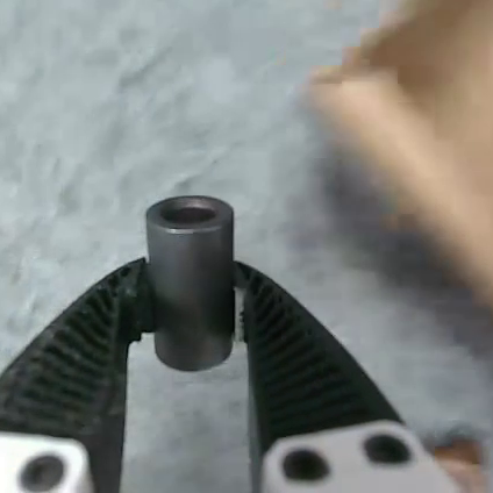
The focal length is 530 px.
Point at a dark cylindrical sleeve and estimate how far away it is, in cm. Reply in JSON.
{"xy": [192, 250], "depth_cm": 11.6}
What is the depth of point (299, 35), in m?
0.15
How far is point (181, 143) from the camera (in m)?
0.16
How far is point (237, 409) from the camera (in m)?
0.18
